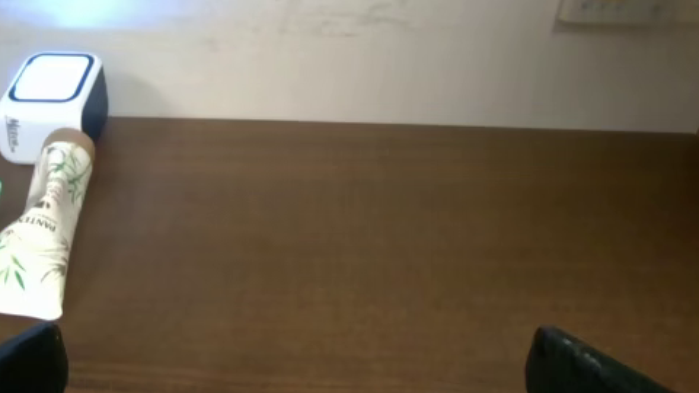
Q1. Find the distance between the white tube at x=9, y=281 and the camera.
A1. about 30.9 cm

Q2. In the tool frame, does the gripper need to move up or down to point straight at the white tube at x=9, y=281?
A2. down

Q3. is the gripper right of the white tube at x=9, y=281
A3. yes

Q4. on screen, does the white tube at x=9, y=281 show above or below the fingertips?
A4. above

